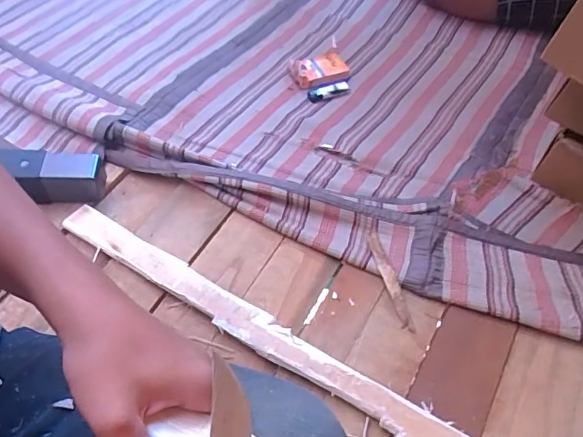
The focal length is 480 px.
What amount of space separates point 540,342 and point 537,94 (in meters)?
0.524

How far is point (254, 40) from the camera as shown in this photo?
3.117 ft

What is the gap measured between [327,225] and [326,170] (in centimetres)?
11.5

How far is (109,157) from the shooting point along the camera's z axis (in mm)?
732

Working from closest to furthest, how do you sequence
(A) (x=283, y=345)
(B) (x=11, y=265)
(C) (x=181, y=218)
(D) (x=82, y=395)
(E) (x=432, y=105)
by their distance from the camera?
1. (D) (x=82, y=395)
2. (B) (x=11, y=265)
3. (A) (x=283, y=345)
4. (C) (x=181, y=218)
5. (E) (x=432, y=105)

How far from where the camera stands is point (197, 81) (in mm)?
856

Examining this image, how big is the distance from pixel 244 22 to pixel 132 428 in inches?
35.02

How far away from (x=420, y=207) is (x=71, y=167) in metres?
0.496

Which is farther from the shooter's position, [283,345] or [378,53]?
[378,53]

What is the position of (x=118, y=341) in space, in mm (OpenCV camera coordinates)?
(-100, 71, 264)

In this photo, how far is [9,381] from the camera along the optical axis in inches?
14.04

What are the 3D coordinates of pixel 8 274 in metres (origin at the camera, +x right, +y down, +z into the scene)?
(-0.173, 0.034, 0.277)

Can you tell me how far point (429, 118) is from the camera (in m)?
0.884

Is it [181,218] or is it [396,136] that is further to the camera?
[396,136]

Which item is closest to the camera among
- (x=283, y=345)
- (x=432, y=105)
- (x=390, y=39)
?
(x=283, y=345)

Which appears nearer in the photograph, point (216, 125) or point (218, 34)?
point (216, 125)

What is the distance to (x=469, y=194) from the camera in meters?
0.749

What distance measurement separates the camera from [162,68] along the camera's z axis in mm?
901

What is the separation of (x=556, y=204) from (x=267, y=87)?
1.632ft

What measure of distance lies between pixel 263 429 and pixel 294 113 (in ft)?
2.038

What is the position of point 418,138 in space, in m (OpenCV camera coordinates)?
(0.205, -0.129, 0.844)

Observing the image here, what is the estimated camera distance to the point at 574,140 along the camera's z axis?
0.725 metres

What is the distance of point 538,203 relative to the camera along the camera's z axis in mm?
763
